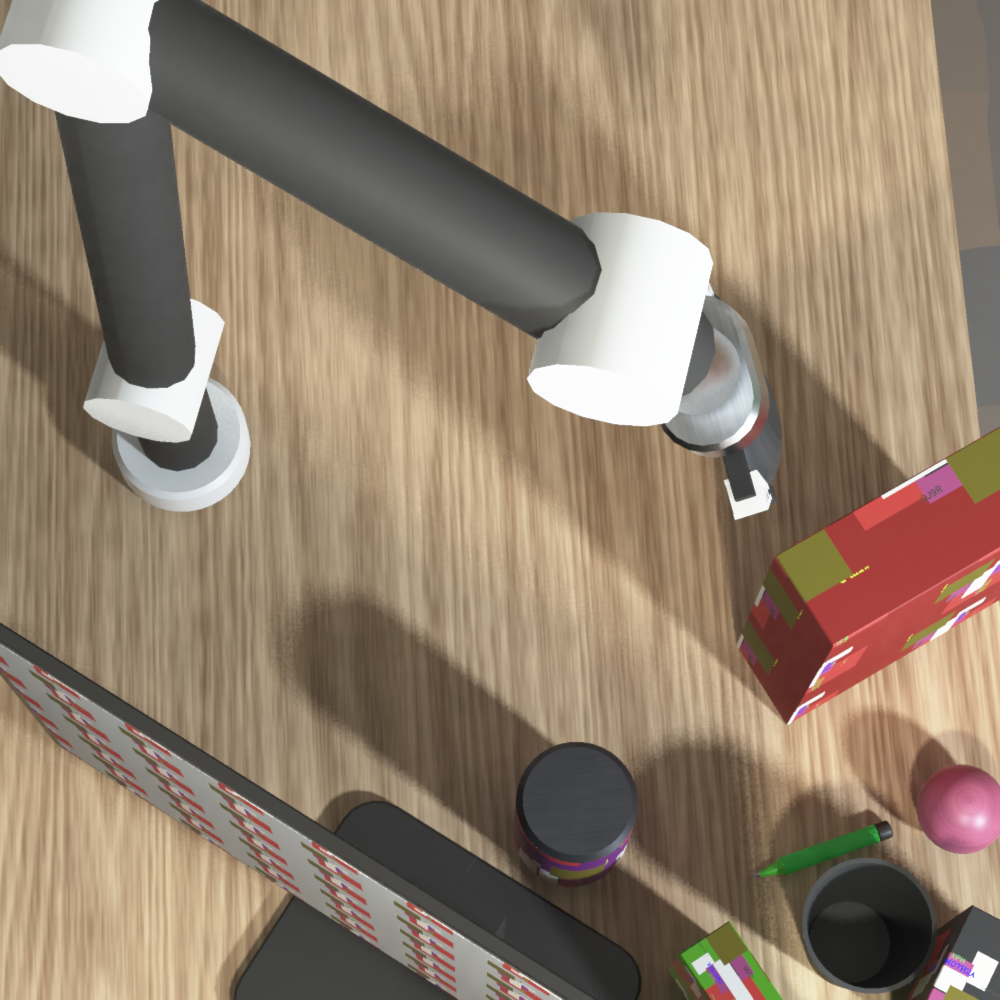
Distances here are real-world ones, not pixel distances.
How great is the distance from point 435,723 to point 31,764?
263 millimetres

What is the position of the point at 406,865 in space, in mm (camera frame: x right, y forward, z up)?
(-60, 1601, -233)

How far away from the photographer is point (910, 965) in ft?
5.02

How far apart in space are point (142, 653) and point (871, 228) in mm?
579

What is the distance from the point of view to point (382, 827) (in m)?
1.61

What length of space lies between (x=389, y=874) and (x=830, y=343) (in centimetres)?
66.2

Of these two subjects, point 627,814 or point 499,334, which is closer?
point 627,814

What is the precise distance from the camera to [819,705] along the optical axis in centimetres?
164.0

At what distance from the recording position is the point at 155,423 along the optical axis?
1.52 m

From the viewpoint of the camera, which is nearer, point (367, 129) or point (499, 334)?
point (367, 129)

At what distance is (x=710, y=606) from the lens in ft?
5.45

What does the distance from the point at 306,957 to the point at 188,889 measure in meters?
0.09

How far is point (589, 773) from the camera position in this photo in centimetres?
151.8

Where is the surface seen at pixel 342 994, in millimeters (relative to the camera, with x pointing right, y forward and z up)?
(-99, 1577, -311)

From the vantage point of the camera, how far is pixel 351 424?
1.70m

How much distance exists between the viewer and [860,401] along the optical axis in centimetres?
170.5

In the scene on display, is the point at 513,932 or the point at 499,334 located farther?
the point at 499,334

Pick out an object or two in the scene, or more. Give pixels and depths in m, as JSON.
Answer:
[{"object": "marker", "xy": [828, 850], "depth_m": 1.604}, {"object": "can", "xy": [574, 813], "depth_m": 1.511}]
